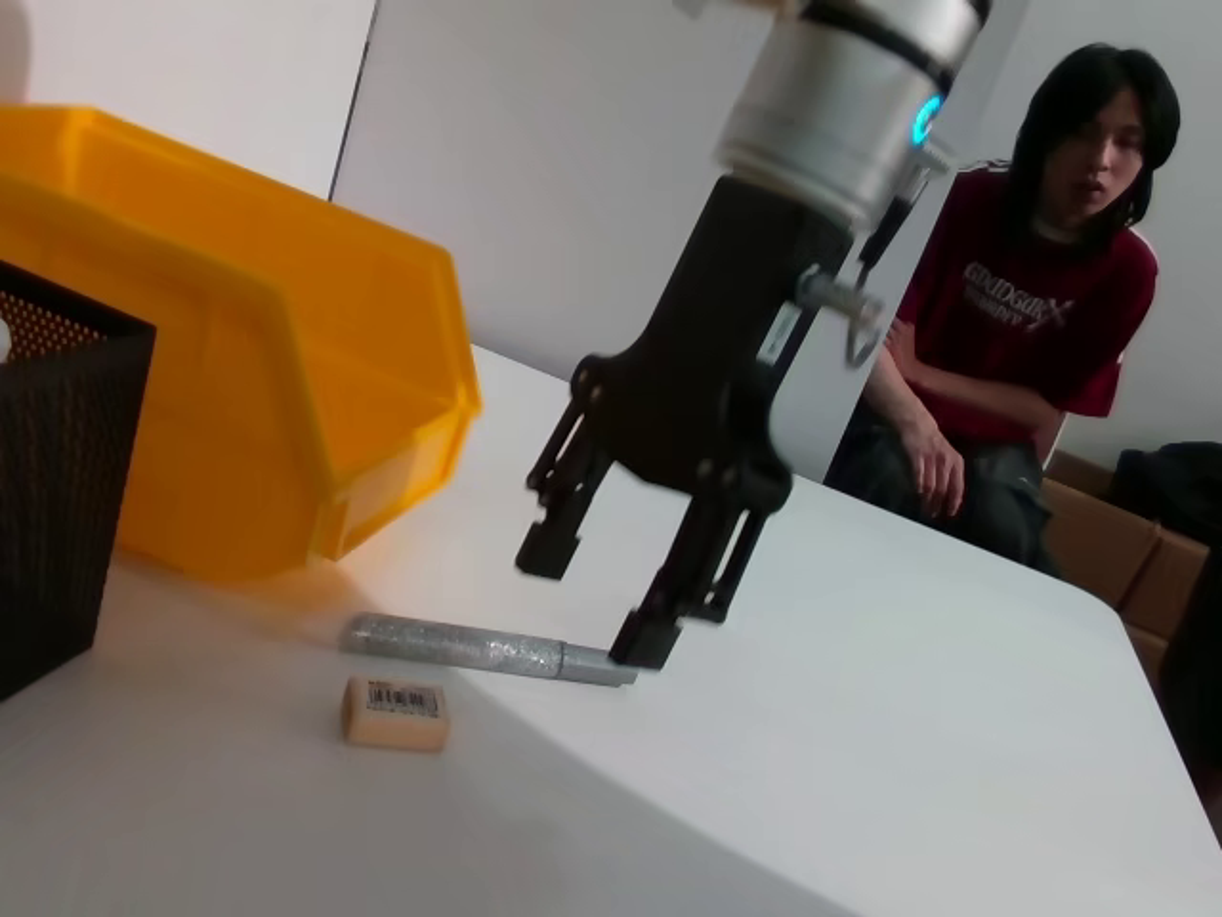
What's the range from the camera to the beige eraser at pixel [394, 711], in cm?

37.1 cm

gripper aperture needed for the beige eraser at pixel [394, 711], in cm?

2.2 cm

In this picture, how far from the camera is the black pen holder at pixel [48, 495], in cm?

31.6 cm

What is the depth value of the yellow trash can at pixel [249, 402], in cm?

39.0 cm

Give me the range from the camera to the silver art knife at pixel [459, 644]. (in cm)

42.7 cm

